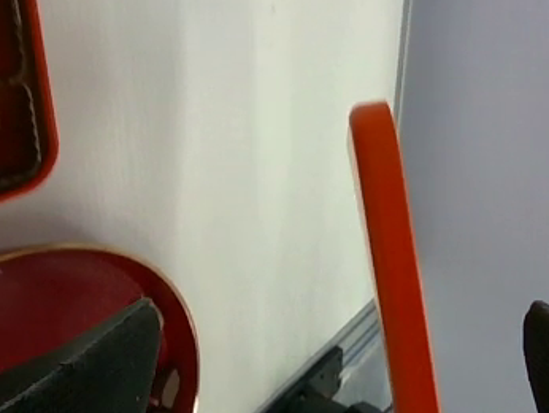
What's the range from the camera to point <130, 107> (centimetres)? 40.5 centimetres
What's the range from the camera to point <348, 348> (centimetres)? 80.4 centimetres
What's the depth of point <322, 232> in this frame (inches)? 26.1 inches
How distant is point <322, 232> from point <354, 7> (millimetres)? 229 millimetres
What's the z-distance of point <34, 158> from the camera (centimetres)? 30.1 centimetres
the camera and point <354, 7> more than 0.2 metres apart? Yes
